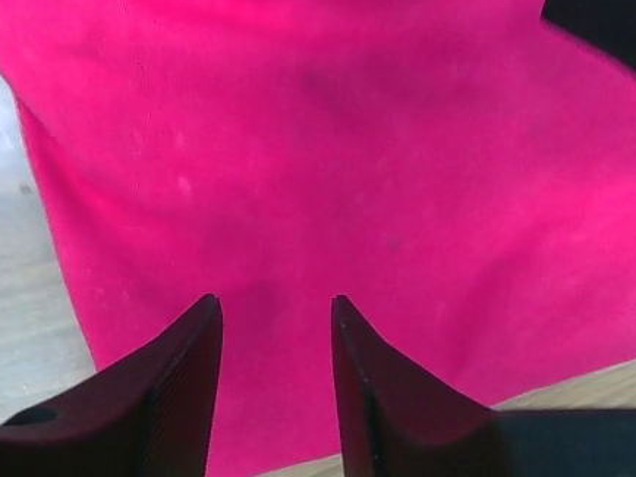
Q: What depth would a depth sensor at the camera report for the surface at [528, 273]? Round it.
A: 22 centimetres or so.
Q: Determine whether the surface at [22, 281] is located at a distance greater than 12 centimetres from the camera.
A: Yes
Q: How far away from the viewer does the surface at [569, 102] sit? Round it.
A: 21 centimetres from the camera.
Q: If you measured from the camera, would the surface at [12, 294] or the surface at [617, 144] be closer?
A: the surface at [12, 294]
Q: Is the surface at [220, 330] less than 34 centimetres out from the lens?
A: Yes
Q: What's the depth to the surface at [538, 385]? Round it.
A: Roughly 24 centimetres.
